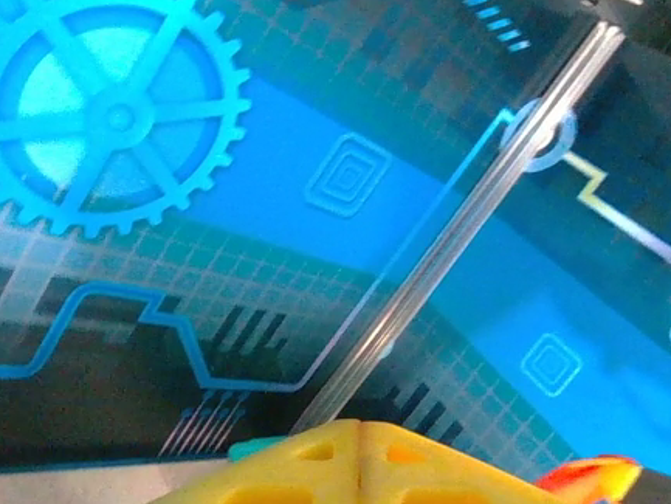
Operator: What's the range from the camera to the silver aluminium frame post at (470, 227)? Measure in cm. Round it. Number only.
Robot: 101
Operator: What's the range from the camera to the spot at pixel (423, 267)? Measure in cm. Round it. Number only.
Robot: 104
Operator: What's the range from the camera to the spot at pixel (33, 39)? Measure in cm. Round it. Number only.
Robot: 52
Operator: What's the range from the camera to the spot at pixel (264, 244)? Measure in cm. Round it. Number only.
Robot: 82
Operator: What's the range from the camera to the spot at pixel (225, 189)? Measure in cm. Round it. Number only.
Robot: 73
Operator: What's the range from the camera to the spot at pixel (381, 89)? Measure in cm. Round it. Number only.
Robot: 77
